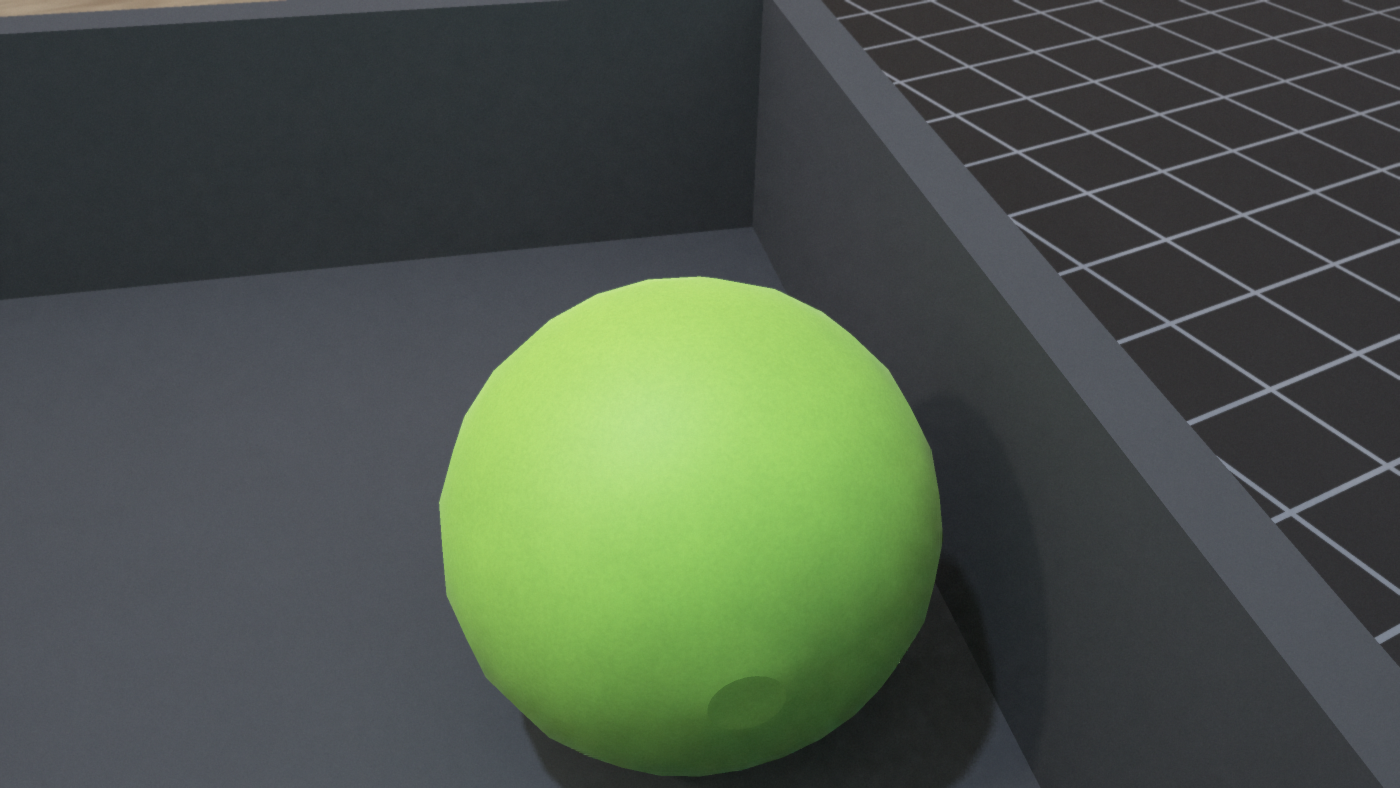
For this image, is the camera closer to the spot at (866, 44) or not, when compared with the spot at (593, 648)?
no

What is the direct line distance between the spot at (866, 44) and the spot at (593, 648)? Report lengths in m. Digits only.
0.379

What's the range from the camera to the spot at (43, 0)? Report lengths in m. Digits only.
0.630

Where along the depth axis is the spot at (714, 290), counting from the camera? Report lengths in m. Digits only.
0.182

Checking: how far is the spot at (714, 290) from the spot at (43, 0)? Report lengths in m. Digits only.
0.599

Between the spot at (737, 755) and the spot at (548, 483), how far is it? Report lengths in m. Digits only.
0.052

